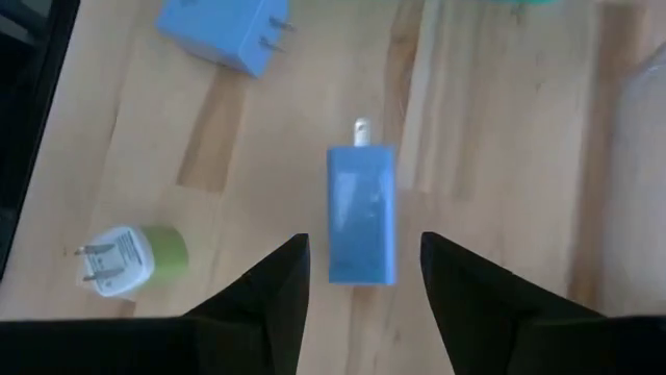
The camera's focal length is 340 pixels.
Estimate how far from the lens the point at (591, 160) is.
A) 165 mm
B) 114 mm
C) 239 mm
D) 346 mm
A
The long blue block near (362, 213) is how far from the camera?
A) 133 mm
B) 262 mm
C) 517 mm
A
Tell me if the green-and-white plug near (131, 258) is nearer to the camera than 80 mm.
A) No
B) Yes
A
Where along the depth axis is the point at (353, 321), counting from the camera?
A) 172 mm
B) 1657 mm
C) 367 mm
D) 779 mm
A
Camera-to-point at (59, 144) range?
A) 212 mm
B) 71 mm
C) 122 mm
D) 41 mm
A
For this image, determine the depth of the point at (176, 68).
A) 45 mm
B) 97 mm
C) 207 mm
C
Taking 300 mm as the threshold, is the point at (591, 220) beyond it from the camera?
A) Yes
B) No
B
